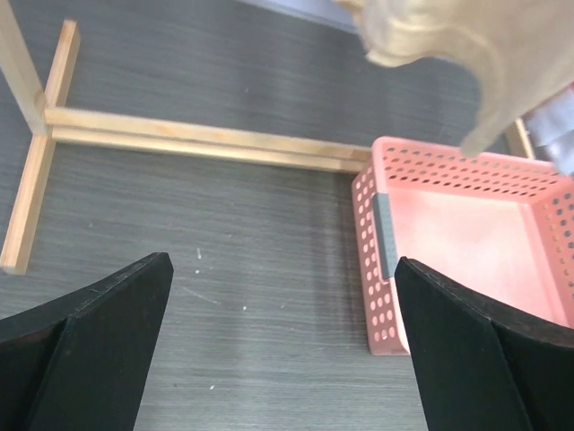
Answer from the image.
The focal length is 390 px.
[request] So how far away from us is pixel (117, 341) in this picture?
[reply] 0.102 meters
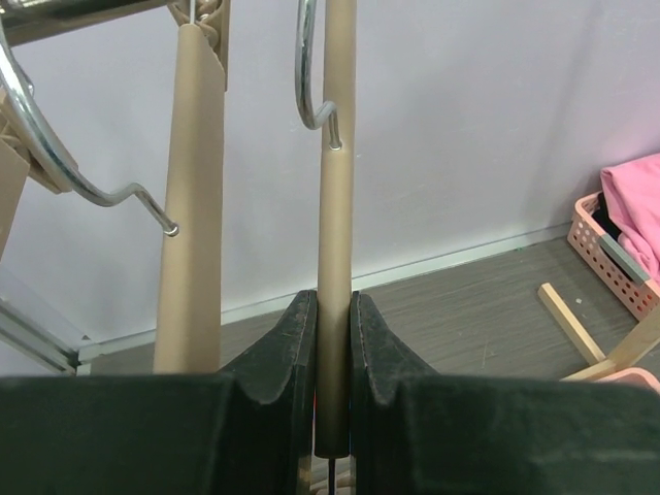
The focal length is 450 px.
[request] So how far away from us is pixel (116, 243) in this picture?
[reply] 0.539 meters
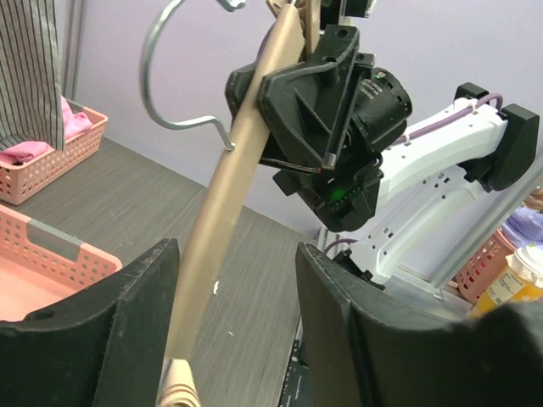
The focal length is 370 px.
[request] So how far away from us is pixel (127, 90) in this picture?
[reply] 0.867 meters
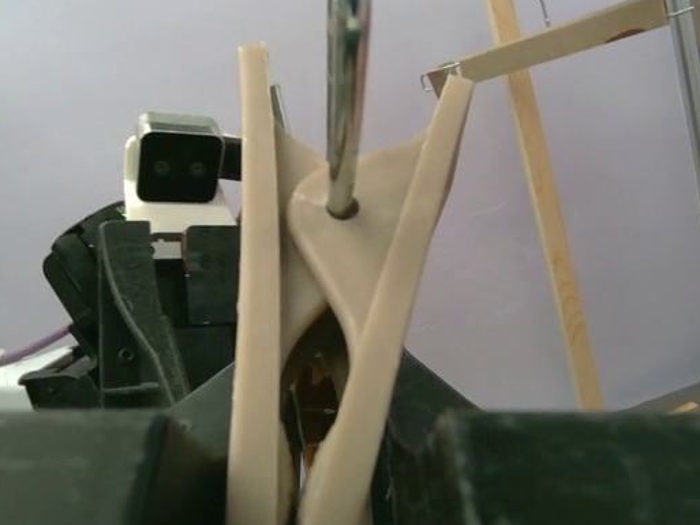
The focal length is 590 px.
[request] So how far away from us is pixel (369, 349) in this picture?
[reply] 0.074 meters
